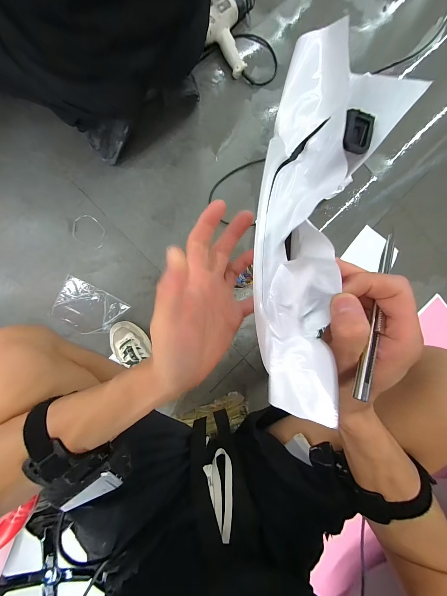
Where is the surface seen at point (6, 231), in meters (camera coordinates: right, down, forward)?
(-0.663, -0.204, 0.694)

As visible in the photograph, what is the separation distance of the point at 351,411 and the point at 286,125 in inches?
9.12

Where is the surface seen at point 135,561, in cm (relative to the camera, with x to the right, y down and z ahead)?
(-13.1, 39.3, 33.8)

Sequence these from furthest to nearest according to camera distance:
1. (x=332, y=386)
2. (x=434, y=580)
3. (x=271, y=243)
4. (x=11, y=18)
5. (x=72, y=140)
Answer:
(x=72, y=140)
(x=11, y=18)
(x=434, y=580)
(x=271, y=243)
(x=332, y=386)

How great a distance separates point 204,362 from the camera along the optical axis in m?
0.216

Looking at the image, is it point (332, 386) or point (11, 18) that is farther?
point (11, 18)

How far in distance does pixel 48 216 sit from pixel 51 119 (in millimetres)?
273

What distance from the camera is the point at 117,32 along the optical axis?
1.250 ft

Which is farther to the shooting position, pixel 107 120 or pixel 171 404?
pixel 171 404

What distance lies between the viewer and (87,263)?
28.44 inches

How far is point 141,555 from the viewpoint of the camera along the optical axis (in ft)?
1.119

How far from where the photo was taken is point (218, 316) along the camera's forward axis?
0.223 m

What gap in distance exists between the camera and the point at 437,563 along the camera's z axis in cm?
24.3

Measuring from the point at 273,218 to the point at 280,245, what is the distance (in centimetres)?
2.2

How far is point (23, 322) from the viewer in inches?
26.65

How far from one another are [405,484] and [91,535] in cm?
40.4

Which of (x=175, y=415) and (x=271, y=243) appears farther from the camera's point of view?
(x=175, y=415)

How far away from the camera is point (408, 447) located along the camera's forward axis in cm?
27.7

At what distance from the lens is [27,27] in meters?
0.354

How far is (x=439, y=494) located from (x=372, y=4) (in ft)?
5.322

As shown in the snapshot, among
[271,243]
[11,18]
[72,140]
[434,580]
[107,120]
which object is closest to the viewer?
[271,243]

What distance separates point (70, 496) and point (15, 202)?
2.732 feet

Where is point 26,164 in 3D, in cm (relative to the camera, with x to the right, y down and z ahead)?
(-59.5, -40.3, 68.6)
